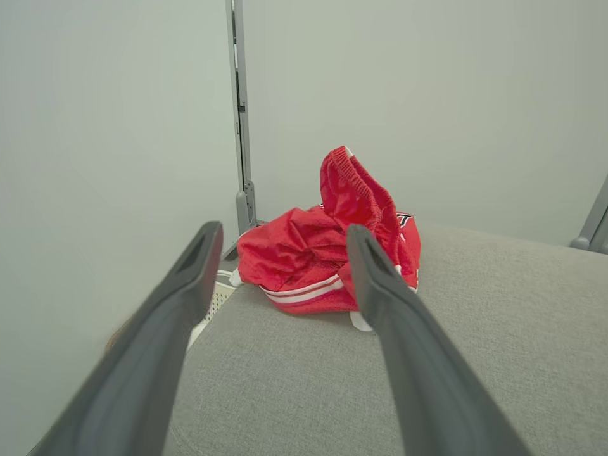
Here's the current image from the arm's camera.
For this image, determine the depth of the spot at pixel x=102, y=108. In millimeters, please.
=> 475
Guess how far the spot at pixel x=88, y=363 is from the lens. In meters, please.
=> 0.543
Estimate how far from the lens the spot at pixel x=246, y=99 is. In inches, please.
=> 37.2
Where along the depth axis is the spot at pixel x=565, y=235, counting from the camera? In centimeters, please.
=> 84.2
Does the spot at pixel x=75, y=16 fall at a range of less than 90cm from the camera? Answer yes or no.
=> Yes.
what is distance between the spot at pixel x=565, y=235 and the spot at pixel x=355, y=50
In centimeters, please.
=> 72.0
